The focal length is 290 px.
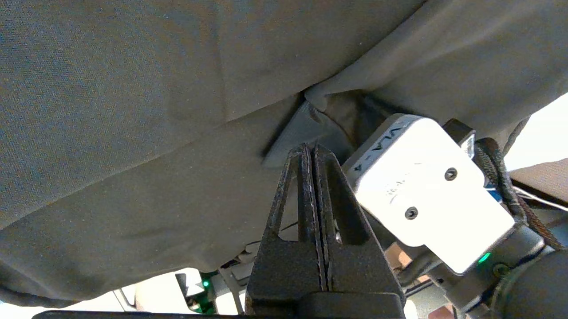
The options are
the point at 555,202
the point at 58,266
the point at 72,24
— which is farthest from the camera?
the point at 555,202

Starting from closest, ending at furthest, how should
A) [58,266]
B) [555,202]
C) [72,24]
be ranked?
[72,24] < [58,266] < [555,202]

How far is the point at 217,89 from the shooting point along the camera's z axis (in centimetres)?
16.9

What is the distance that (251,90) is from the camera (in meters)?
0.174

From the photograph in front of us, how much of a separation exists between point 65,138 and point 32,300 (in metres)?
0.135

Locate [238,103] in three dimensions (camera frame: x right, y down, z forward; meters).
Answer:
(-0.028, -0.036, 0.175)

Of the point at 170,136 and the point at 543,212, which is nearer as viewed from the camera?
the point at 170,136

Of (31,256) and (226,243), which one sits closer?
(31,256)

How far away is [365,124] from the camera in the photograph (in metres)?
0.224

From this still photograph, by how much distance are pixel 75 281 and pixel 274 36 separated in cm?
21.6

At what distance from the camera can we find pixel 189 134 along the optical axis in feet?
0.571

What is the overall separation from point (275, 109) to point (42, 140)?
0.128m

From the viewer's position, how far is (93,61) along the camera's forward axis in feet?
0.470

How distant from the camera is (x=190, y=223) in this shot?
0.218 meters

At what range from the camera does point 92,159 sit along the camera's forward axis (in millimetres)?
159

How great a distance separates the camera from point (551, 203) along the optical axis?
3.443 feet

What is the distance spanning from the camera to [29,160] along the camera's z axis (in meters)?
0.145

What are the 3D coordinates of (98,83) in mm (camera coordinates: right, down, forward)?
(-96, -41, 148)

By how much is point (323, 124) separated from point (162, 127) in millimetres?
109

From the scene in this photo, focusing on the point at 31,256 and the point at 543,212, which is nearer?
the point at 31,256

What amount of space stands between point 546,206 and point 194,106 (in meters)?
1.406

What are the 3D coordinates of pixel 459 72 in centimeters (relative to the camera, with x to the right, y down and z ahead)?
(13.9, -7.2, 22.7)

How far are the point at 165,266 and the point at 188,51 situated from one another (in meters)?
0.176
